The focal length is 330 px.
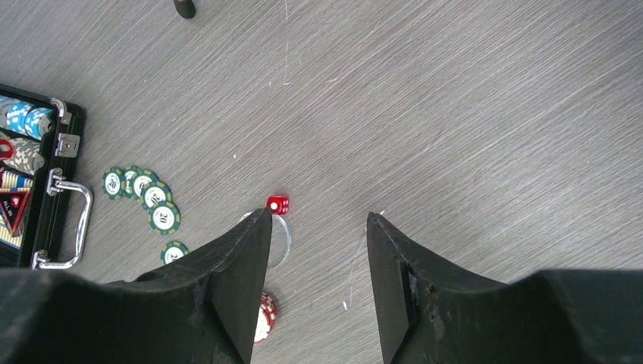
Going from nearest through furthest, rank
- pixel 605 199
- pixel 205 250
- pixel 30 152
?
pixel 205 250, pixel 605 199, pixel 30 152

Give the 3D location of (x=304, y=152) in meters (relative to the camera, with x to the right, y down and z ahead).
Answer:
(-0.019, -0.031, 0.337)

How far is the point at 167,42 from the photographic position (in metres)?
0.38

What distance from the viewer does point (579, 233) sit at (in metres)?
0.27

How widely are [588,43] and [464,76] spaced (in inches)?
3.86

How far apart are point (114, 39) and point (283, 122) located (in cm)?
25.4

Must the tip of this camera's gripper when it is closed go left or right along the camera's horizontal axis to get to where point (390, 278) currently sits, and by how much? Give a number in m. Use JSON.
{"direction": "right", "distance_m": 0.023}

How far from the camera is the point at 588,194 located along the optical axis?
0.27m

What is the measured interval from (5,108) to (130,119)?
0.15 meters

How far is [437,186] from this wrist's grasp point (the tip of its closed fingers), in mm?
188

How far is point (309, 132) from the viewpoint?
335 millimetres

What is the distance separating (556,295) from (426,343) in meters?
0.04

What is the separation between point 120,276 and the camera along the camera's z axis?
15.87 inches

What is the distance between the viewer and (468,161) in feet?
0.97

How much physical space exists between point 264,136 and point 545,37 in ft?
0.90

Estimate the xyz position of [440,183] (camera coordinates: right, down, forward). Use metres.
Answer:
(0.108, 0.000, 0.301)

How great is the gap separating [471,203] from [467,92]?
0.10 metres

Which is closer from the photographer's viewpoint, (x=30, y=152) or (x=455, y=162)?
(x=455, y=162)

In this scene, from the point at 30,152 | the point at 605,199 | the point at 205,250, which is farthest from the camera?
the point at 30,152

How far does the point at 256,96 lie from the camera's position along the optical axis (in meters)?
0.35

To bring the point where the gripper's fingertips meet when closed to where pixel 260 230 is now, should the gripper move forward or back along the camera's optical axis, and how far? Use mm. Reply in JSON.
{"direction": "back", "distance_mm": 25}

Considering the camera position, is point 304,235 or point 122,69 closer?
point 304,235

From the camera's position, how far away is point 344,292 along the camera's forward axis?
0.33m

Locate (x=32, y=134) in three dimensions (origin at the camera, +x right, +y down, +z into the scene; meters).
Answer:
(-0.342, -0.057, 0.382)

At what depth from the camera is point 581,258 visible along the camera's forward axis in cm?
27.1

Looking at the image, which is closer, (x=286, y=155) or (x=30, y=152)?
(x=286, y=155)

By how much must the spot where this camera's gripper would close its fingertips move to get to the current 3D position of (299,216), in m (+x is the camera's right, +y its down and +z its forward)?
(-0.021, 0.018, 0.189)
